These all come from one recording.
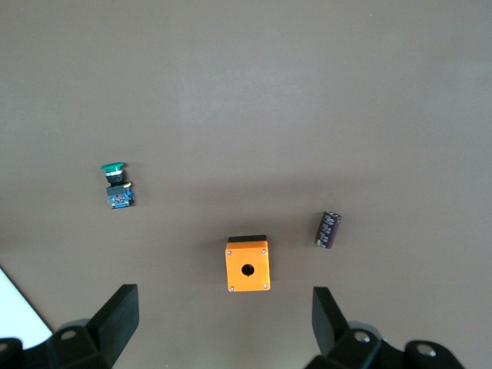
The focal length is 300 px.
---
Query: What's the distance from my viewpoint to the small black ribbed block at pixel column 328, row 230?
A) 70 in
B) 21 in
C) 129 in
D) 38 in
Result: B
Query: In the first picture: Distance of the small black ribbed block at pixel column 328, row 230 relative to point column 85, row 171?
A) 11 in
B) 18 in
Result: B
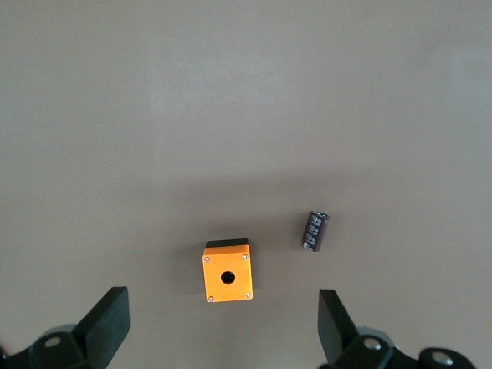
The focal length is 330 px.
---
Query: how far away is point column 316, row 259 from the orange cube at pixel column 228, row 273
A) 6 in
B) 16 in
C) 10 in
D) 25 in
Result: A
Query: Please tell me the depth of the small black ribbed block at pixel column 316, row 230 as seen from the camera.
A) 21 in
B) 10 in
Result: A
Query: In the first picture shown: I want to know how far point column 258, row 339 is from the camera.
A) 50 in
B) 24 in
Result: B
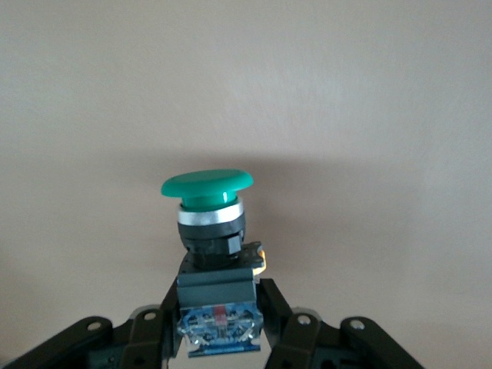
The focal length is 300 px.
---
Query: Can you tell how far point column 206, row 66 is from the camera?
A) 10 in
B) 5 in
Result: A
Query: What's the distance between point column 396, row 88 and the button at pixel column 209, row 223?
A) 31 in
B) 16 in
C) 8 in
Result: C
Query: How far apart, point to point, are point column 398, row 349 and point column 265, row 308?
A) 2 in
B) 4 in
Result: A
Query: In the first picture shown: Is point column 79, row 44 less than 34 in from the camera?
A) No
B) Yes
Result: B
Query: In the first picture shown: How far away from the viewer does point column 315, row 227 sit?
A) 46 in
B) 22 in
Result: B
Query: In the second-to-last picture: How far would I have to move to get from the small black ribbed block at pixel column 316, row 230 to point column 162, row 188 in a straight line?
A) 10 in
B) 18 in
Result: A
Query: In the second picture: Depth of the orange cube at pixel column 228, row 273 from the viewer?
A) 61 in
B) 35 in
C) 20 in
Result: C
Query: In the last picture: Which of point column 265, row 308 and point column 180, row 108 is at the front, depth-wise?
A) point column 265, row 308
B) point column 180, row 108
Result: A
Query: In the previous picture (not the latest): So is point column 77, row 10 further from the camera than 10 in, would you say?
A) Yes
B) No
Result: A
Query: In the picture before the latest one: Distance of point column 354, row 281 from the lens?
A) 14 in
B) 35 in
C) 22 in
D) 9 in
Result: C
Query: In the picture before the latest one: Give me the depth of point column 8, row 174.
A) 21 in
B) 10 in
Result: A
